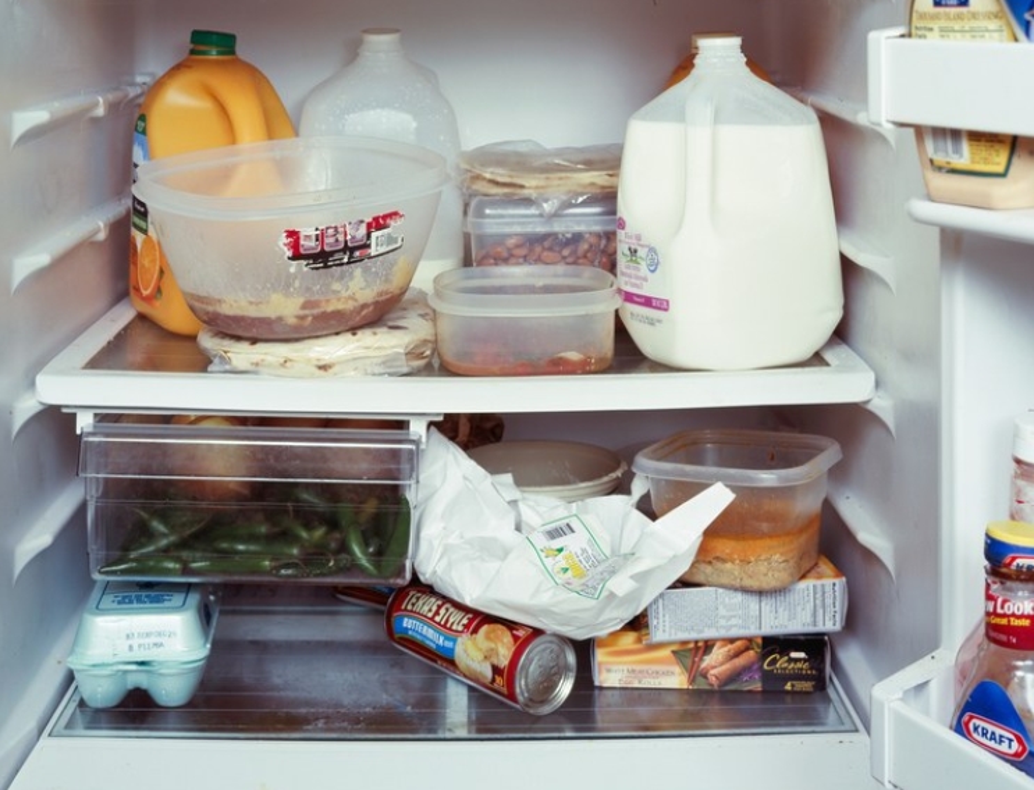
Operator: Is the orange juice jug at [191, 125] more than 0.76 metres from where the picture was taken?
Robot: Yep
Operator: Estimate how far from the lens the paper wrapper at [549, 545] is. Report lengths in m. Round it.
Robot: 1.7
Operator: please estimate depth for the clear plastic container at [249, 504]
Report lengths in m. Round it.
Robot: 1.7
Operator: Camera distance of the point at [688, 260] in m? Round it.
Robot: 1.7
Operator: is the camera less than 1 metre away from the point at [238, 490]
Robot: Nope
